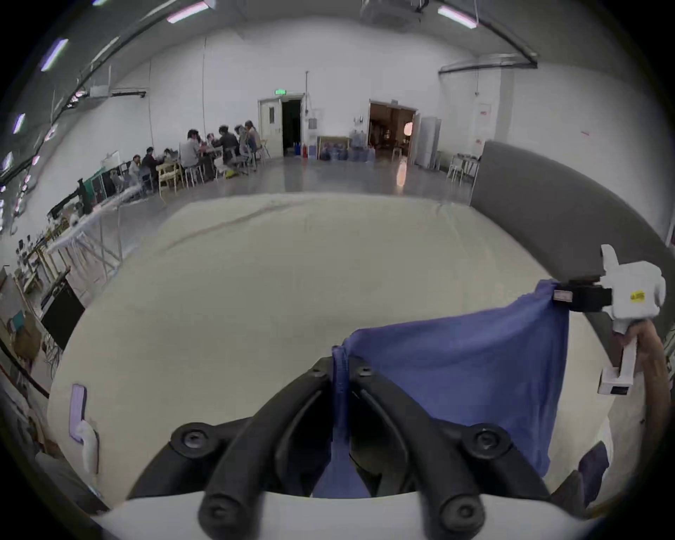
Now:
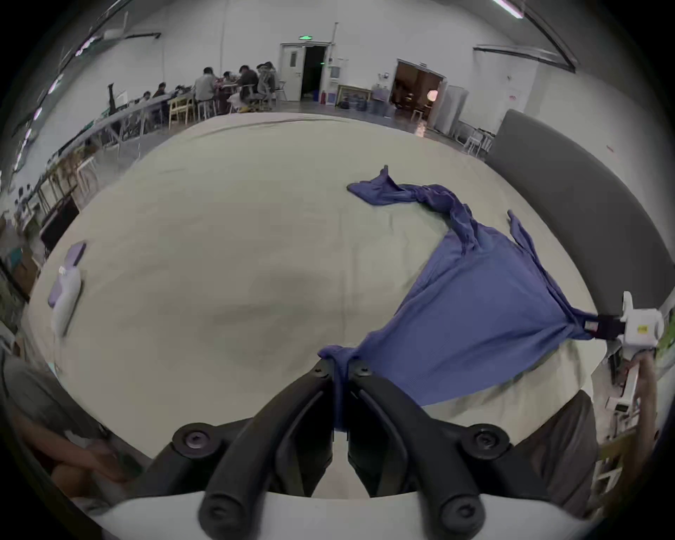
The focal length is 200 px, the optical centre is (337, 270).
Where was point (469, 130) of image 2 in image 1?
[449, 158]
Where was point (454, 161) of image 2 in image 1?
[439, 227]
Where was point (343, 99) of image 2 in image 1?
[323, 150]
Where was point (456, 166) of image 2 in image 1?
[442, 238]
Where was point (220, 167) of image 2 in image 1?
[182, 317]
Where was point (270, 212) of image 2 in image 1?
[232, 403]
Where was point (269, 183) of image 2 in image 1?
[228, 352]
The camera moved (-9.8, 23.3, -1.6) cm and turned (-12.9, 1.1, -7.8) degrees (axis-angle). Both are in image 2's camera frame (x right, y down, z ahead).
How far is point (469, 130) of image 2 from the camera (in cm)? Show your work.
Match in image 1: (449, 158)
Lens distortion: too large to triangulate
Depth by eye ≈ 447.0 cm
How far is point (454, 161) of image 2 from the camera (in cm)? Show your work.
Match in image 1: (439, 227)
Lens distortion: too large to triangulate
Depth by eye ≈ 79.1 cm
